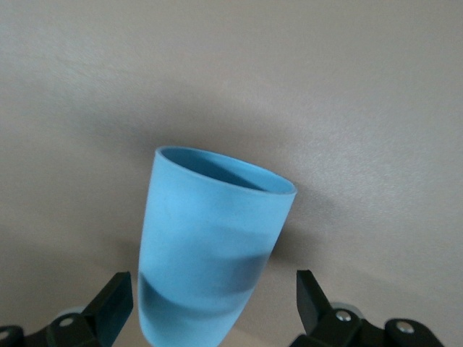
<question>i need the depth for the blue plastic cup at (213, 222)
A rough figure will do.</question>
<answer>12cm</answer>
